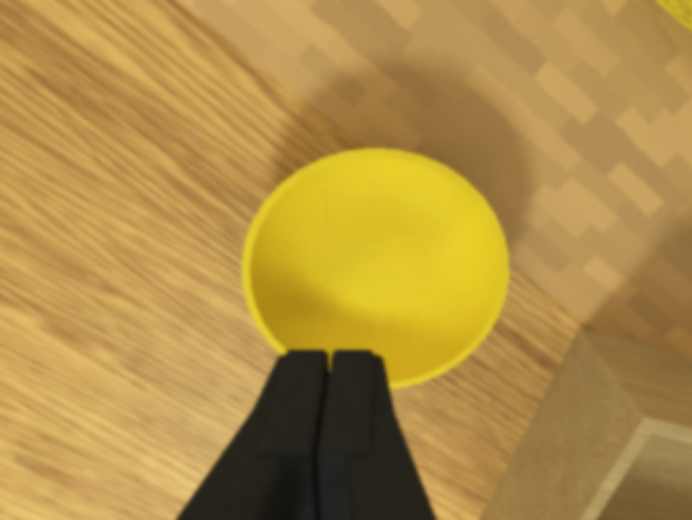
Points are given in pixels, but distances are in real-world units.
**Question:** How far is the point at (538, 243) from the point at (626, 219)?
**Answer:** 3.7 centimeters

**Question:** depth of the bowl at (378, 262)
**Answer:** 21.0 centimeters

**Question:** How far from the camera would you say the point at (538, 243) is?
**Answer:** 20.7 centimeters

